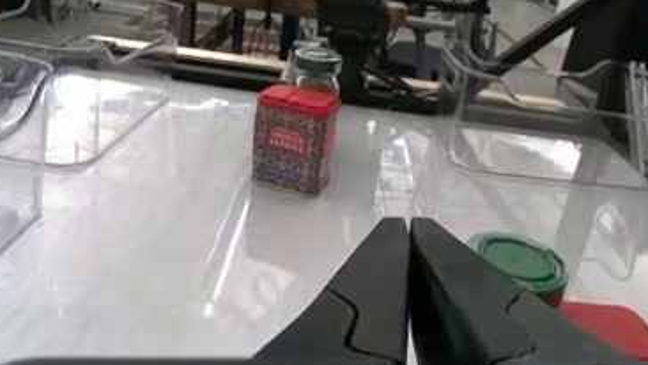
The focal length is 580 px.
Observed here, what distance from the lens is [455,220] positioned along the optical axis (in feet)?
1.617

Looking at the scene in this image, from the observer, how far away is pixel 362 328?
0.213 feet

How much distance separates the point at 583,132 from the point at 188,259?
1.828ft

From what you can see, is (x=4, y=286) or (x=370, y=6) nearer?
(x=4, y=286)

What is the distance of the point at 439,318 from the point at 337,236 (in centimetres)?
37.0

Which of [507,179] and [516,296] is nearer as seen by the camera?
[516,296]

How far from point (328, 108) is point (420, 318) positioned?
0.390 metres

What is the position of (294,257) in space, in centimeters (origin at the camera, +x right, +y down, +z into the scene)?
(-2.0, 5.3, 41.7)

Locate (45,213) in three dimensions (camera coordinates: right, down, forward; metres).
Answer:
(-0.203, 0.022, 0.432)

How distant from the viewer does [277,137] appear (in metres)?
0.488

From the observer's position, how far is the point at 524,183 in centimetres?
58.2

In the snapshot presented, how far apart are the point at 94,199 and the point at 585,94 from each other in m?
0.617

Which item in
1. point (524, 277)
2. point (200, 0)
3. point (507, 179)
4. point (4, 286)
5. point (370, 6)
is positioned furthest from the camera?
point (200, 0)

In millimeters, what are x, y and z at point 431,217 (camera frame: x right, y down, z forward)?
(93, 29, 495)

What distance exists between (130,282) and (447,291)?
1.081 feet

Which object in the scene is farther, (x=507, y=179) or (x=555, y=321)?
(x=507, y=179)

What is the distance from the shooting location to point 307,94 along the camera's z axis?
493 millimetres

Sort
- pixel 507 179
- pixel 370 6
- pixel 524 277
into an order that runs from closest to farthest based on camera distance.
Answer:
1. pixel 524 277
2. pixel 507 179
3. pixel 370 6

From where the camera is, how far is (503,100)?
726 mm

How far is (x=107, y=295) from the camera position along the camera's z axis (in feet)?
1.175

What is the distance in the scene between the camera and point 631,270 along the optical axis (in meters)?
0.449

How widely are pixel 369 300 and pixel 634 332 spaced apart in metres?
0.219

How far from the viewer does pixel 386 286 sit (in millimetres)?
76
